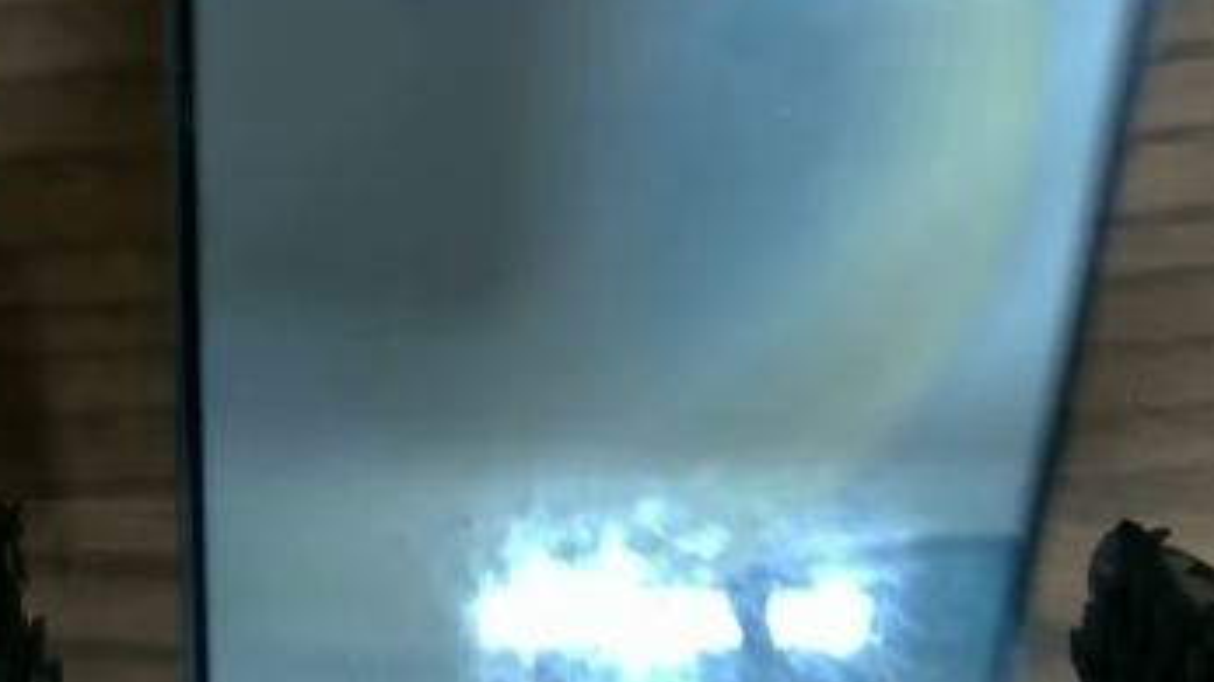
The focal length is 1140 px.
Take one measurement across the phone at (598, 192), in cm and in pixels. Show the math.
Physical span ≈ 8.0 cm
Edges: (183, 192), (1107, 192)
Span in pixels = 1107 - 183 = 924 px
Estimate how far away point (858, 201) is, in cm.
9.8
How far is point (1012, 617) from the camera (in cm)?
11.2
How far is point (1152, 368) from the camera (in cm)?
10.5
